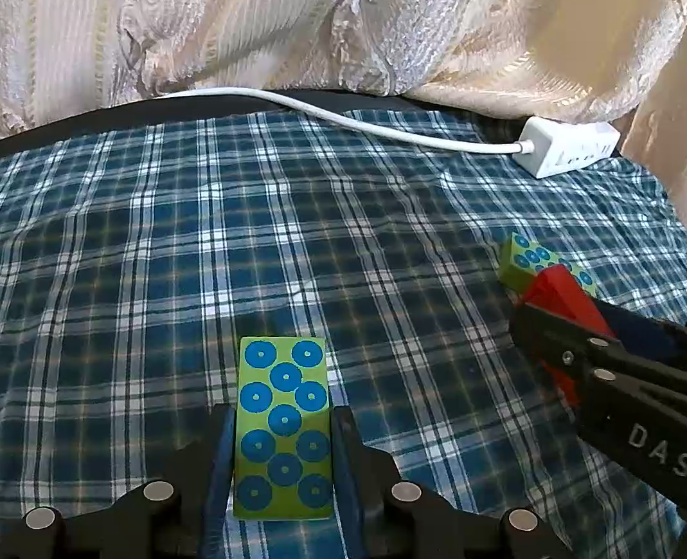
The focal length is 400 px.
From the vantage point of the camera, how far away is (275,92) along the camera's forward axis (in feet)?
0.991

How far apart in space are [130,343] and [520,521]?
150 mm

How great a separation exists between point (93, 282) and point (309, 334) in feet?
0.344

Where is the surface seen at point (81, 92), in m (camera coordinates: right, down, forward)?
(-0.204, -0.159, 0.245)

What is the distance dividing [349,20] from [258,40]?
0.071 meters

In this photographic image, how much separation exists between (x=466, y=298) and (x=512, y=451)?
0.079 metres

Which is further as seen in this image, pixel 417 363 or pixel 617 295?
pixel 617 295

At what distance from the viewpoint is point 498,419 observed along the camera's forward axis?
15.1cm

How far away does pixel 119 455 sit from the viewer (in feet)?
0.373

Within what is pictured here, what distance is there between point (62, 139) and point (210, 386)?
9.75 inches

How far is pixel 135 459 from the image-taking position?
114mm

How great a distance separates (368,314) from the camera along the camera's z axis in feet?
0.576

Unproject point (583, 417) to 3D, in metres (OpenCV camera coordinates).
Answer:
(0.066, 0.034, 0.088)

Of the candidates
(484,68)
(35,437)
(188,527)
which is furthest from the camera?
(484,68)

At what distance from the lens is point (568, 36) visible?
26.9cm

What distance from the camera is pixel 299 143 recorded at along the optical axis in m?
0.262

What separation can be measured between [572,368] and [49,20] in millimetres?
374

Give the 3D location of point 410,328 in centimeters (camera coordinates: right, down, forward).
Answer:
(3.0, 2.1, 17.4)

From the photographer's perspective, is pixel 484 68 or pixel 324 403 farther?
pixel 484 68

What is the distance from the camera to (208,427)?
9.9 cm

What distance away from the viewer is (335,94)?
309 mm

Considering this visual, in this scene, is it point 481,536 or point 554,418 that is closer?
point 481,536

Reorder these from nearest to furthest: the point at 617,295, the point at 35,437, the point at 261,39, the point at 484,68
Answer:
1. the point at 35,437
2. the point at 617,295
3. the point at 261,39
4. the point at 484,68
